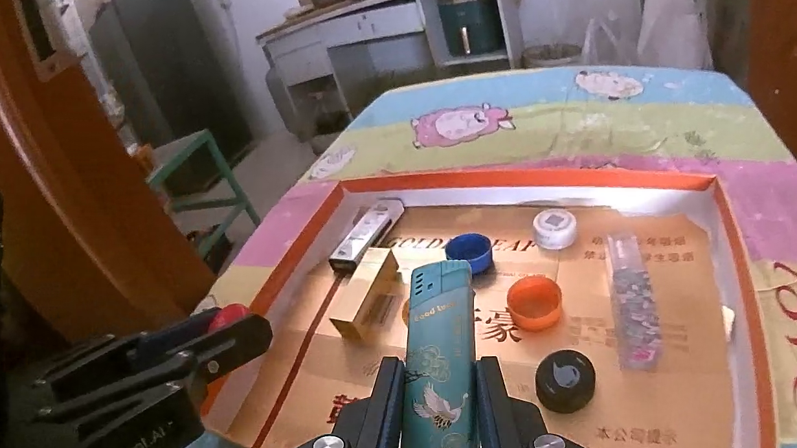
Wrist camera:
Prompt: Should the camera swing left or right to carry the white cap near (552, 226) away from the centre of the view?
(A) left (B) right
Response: A

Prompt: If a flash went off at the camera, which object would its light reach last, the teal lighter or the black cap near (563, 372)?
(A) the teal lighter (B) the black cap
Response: B

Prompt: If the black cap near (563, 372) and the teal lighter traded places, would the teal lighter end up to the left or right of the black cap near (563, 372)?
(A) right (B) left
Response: A

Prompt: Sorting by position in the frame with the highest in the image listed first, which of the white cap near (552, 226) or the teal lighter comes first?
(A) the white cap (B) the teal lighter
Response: A

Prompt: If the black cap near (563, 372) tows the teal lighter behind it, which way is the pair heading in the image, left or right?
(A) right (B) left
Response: A

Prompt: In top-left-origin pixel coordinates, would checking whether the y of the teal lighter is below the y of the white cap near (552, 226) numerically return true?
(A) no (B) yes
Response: A

